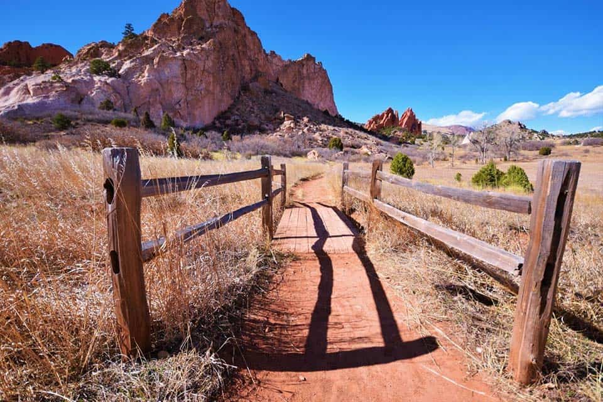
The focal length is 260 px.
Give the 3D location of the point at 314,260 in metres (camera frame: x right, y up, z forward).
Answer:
(0.19, -0.87, 3.72)

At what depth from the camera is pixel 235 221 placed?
3.92 metres

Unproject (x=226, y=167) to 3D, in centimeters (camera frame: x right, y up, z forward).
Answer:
(-202, 91, 693)

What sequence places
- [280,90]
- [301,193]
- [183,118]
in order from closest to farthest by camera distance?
[301,193], [183,118], [280,90]

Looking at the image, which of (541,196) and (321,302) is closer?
(541,196)

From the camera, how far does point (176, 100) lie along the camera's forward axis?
166ft

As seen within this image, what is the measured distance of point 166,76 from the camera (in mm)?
50000

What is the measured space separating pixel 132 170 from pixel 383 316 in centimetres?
237

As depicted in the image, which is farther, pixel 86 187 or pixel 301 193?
pixel 301 193

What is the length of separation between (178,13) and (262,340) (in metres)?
80.8

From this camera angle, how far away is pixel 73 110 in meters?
36.5

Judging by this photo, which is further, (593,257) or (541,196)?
(593,257)

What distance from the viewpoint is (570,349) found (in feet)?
5.96

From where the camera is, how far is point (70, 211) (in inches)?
130

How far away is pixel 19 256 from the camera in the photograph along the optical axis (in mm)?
2232

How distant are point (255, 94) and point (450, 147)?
45140 mm

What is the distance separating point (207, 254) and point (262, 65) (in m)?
79.4

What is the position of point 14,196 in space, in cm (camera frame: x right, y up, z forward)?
(-460, 8, 412)

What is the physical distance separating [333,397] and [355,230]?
133 inches

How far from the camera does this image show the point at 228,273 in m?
2.75

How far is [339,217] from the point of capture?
223 inches

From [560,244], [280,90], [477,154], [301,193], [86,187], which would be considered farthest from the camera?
[280,90]

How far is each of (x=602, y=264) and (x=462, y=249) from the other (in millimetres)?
2217
